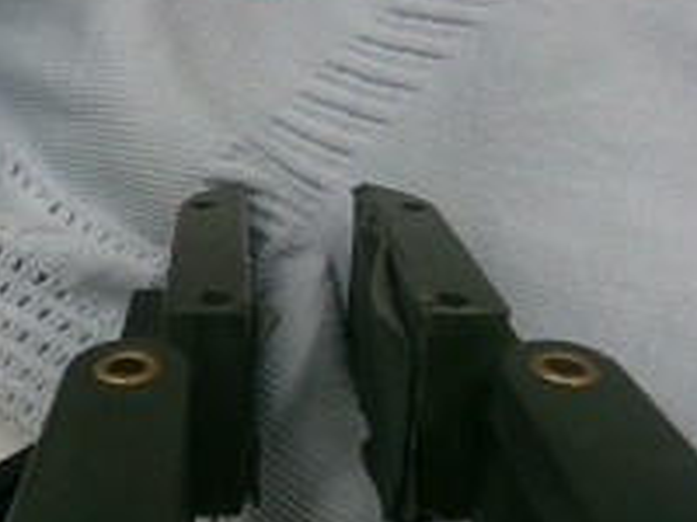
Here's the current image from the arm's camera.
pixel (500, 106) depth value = 11.7 cm
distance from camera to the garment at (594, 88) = 11.7 cm
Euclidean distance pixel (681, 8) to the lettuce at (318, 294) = can't see any lettuce
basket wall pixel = no basket wall visible
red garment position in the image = not in the image
